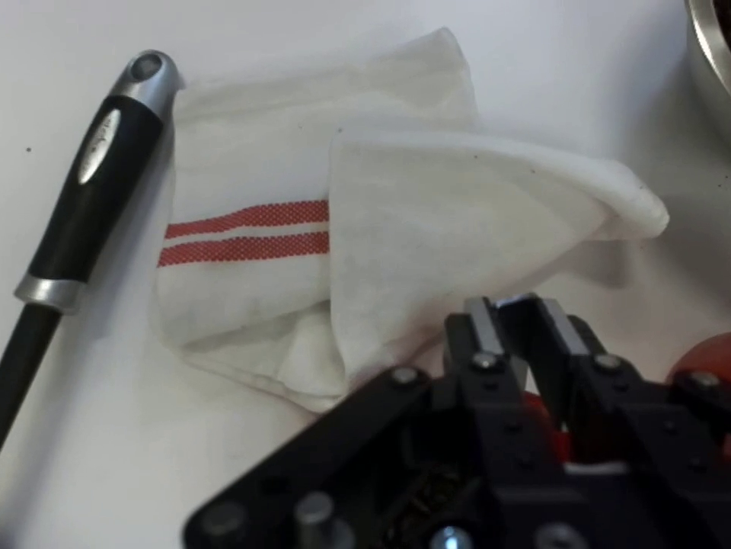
Comparing the white towel at (408, 206) with the silver spoon at (513, 300), the object at greater depth is the white towel.
The picture puts the spot at (327, 296) at a depth of 229 mm.
The estimated depth of the spot at (457, 90) from the camera is 238 mm.
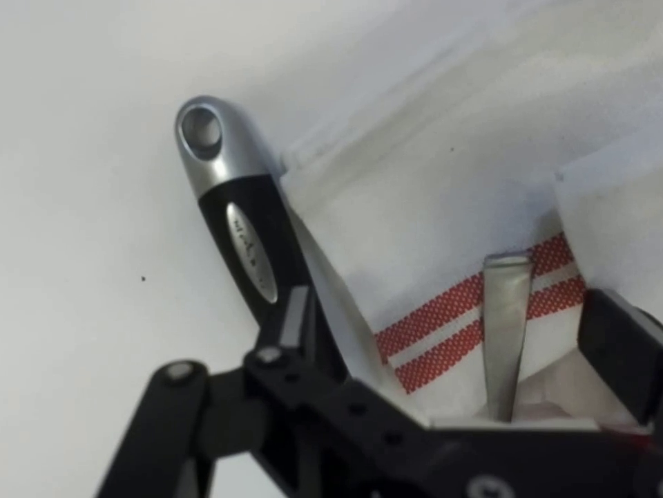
Comparing the spot at (40, 387) with the spot at (404, 229), the object at greater depth is the spot at (40, 387).
The picture puts the rumpled white cloth at (420, 221) at a depth of 170 mm.
The estimated depth of the spot at (243, 466) from the camera is 238 mm.
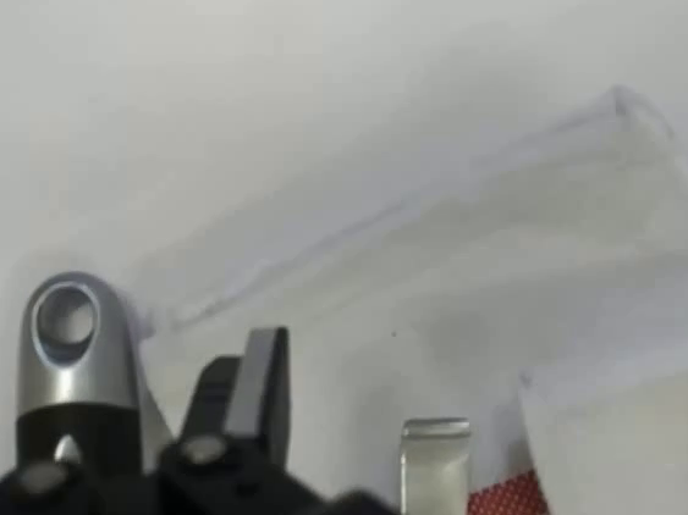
The picture puts the black-handled utensil at (75, 370) at a depth of 209 mm.
The estimated depth of the spot at (150, 449) from the camera is 223 mm.
